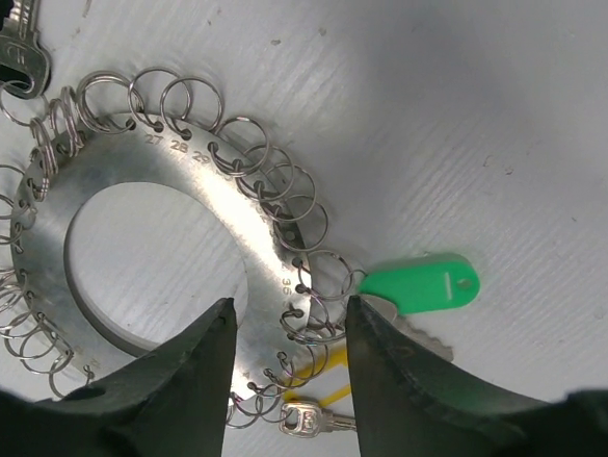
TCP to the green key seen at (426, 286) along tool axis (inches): 1.0
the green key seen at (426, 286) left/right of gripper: right
